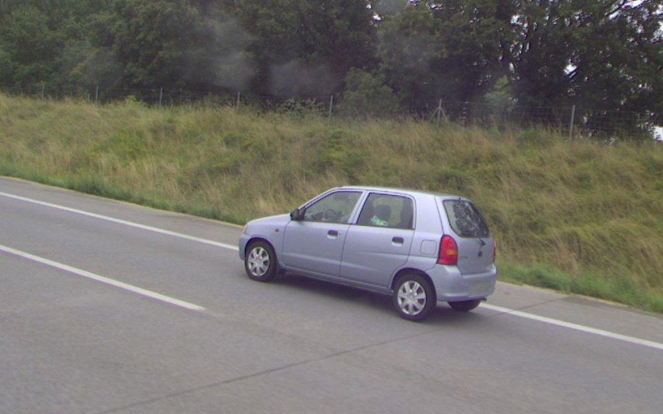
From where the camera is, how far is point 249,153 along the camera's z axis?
2434 cm

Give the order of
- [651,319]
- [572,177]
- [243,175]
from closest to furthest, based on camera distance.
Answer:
1. [651,319]
2. [572,177]
3. [243,175]

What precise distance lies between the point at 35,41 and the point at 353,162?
40355 millimetres

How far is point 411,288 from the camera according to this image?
750 cm

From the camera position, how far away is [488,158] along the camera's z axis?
19965 mm

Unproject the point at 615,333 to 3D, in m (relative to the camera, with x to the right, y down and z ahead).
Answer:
(3.60, 1.55, 8.16)

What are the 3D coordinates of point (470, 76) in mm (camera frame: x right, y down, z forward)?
(6355, -5732, 29579)

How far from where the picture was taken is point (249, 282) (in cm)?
867

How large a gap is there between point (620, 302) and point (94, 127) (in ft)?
83.6

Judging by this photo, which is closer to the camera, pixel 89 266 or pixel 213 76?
pixel 89 266

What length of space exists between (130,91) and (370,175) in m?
26.1

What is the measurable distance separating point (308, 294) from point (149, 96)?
35.4m

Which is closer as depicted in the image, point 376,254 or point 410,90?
point 376,254

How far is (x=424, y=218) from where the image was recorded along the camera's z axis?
7.52 m

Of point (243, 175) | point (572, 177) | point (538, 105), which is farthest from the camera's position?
point (538, 105)

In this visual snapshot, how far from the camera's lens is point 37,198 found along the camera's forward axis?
54.8 feet

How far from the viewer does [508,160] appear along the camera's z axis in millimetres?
19384

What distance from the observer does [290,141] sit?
24617mm

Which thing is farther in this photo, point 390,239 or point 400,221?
point 400,221

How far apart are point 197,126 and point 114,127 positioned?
458cm

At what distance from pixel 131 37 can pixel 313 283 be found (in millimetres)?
37207

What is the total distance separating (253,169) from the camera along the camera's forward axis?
917 inches

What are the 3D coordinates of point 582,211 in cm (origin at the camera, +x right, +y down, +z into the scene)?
(665, 13, 1695)
